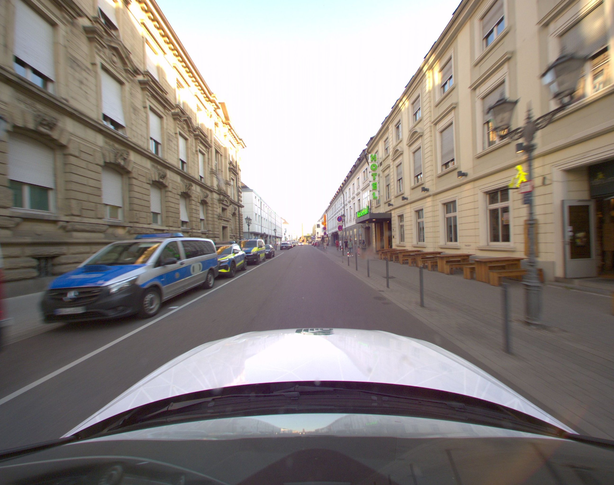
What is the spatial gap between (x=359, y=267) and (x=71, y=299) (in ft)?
38.6

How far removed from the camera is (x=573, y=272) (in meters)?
6.58

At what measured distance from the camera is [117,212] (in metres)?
13.0

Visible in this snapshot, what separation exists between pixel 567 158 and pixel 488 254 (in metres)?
4.10

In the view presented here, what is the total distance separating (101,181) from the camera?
1124 centimetres

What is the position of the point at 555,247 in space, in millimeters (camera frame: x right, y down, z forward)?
(7350, 197, 6909)

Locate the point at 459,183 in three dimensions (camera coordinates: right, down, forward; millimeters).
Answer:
(7053, -2712, 10902)

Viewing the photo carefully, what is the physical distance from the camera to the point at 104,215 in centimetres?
1128

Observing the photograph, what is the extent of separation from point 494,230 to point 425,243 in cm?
389

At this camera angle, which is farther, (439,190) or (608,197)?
(439,190)

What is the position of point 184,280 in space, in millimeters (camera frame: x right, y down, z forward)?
(-3646, 1133, 6626)

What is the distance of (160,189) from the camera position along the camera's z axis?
657 inches

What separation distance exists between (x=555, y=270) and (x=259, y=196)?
158ft

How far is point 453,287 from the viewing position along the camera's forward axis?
23.4ft

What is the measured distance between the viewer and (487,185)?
942 cm

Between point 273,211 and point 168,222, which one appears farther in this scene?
point 273,211

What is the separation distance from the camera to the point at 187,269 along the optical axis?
6.82 m

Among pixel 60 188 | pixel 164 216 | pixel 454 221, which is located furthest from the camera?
pixel 164 216

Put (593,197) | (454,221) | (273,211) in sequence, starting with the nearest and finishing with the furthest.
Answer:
(593,197) < (454,221) < (273,211)

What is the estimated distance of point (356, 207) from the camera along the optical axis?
3330 cm

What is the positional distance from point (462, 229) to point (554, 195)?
4142 mm

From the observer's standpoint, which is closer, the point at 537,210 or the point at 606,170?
the point at 606,170

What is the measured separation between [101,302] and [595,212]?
13481 mm
